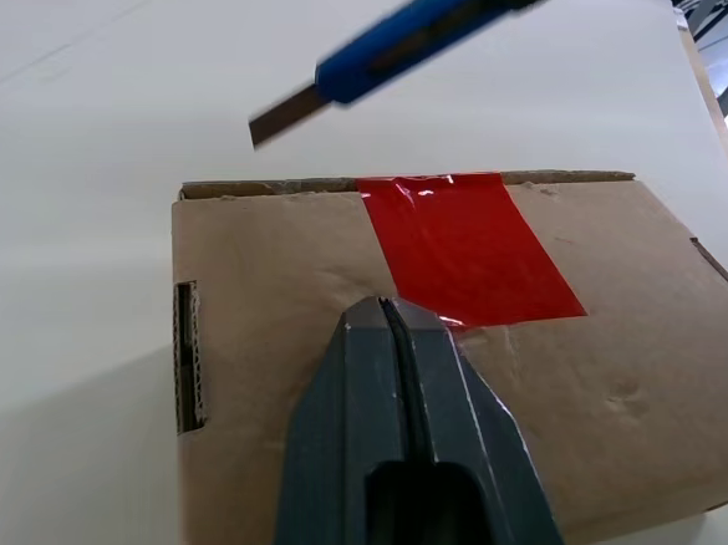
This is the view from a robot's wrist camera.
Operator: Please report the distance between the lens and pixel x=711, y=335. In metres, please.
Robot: 0.118 metres
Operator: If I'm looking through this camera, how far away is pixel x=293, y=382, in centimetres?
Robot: 9.3 centimetres
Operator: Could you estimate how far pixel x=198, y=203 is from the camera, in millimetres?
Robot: 121 millimetres
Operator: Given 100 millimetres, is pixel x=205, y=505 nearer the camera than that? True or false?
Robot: true
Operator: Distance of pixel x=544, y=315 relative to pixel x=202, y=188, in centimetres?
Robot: 9.0 centimetres
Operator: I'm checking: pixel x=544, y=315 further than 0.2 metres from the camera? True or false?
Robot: false
